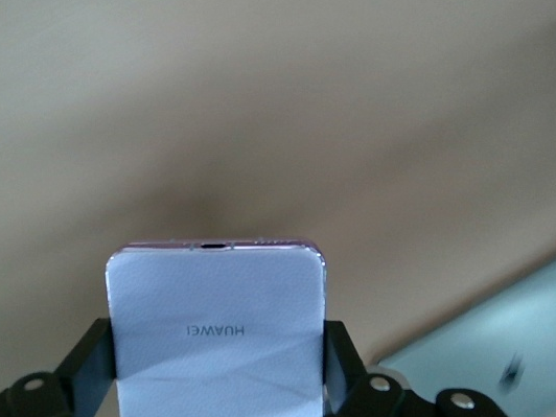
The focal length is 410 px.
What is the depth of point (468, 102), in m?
0.360
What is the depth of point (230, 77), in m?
0.301
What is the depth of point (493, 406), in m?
0.098
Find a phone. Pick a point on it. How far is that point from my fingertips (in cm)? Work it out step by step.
Where the fingertips would meet: at (219, 334), depth ~ 16.4 cm
Phone: at (218, 320), depth ~ 13.4 cm
Forward = object depth - fingertip depth = 13.4 - 16.4 = -3.0 cm
Right of the fingertips ~ 0.2 cm
Down from the fingertips ~ -1.6 cm
Distance = sqrt(forward**2 + right**2 + down**2) = sqrt((-3.0)**2 + 0.2**2 + (-1.6)**2) = 3.4 cm
